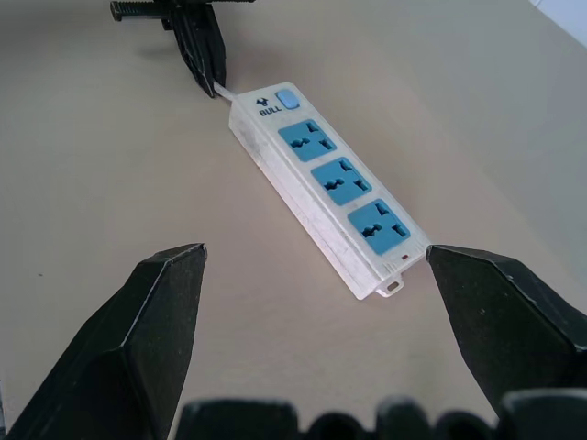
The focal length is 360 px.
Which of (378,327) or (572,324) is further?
(378,327)

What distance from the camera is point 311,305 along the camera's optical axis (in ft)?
0.809

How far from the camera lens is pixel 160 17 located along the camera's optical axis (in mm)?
296

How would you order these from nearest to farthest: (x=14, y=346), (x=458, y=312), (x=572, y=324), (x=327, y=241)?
1. (x=572, y=324)
2. (x=458, y=312)
3. (x=14, y=346)
4. (x=327, y=241)

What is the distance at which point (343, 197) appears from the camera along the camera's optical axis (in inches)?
9.72

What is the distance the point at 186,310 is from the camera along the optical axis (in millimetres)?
87

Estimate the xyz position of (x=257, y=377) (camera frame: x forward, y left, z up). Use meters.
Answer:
(0.214, 0.018, -0.093)

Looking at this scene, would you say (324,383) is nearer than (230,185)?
Yes

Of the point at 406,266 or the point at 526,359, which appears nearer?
the point at 526,359

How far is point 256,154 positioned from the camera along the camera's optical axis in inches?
10.84

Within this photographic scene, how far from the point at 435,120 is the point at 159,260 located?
34.4cm

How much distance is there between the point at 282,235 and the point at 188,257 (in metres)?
0.181

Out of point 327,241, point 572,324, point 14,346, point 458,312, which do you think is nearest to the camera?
point 572,324

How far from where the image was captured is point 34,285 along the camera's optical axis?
20.7cm

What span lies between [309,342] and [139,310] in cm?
18.6

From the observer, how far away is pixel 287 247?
0.265 meters

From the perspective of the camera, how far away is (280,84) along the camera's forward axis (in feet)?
0.934

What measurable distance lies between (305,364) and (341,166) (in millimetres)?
139

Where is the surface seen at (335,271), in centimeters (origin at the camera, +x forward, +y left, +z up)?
(26.5, -3.4, -3.8)

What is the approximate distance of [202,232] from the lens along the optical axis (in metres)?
0.254

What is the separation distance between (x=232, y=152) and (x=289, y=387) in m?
0.180

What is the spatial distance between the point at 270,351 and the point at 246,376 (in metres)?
0.021

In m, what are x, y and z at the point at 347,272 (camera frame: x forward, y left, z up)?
(0.247, -0.040, -0.036)
